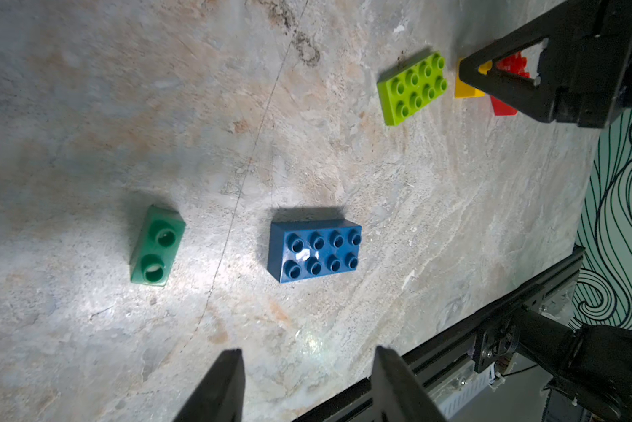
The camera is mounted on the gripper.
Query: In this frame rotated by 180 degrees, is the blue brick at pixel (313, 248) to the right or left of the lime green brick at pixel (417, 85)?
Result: right
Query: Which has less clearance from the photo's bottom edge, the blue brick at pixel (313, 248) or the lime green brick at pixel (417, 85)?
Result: the blue brick
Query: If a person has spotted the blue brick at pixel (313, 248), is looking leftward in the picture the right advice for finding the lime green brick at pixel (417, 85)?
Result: no
